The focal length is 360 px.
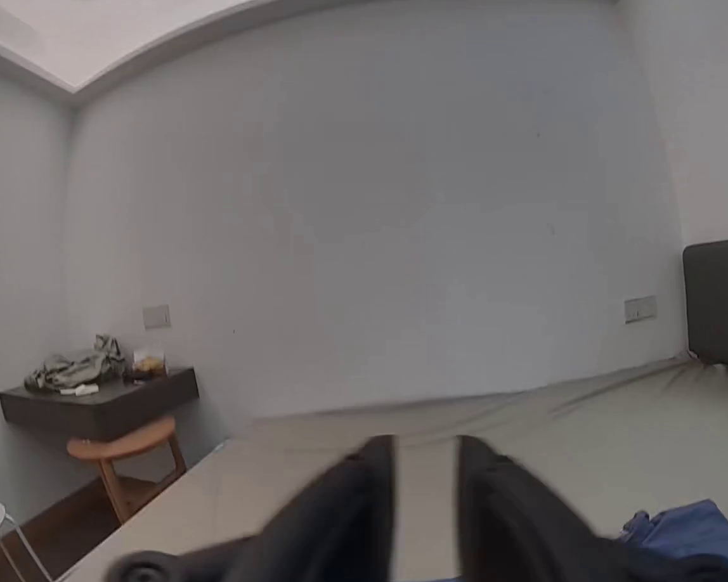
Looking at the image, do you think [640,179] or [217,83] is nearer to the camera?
[640,179]

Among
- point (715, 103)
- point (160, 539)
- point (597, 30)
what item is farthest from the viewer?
point (597, 30)

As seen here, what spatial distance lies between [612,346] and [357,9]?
6.377ft

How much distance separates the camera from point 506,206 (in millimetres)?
1313

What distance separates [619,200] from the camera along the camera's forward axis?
1.224 metres

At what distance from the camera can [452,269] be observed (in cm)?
135.6

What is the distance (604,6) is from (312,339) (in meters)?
2.204

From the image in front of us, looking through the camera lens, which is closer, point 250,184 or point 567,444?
point 567,444

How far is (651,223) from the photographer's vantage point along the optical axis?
1.199 meters

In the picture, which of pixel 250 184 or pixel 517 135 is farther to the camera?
pixel 250 184

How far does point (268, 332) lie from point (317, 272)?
0.331 metres

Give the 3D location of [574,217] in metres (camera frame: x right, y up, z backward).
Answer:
(0.840, 0.300, -1.265)

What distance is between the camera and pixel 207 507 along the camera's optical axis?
0.791 m

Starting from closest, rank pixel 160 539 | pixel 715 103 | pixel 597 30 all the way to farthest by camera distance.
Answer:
pixel 160 539
pixel 715 103
pixel 597 30

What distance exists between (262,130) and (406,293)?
95.6 cm

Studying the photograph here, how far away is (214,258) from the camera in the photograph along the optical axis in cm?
152.6

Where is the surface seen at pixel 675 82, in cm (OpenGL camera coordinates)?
(130.2, 92.8, -96.9)

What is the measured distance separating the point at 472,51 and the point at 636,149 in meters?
0.862

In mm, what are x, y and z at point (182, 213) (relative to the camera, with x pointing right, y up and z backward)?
(-861, 352, -1551)

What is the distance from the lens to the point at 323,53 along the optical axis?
1423mm

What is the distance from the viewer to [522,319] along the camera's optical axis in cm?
131.5

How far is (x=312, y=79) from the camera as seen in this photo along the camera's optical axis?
4.702 feet

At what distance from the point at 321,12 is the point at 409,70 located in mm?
590
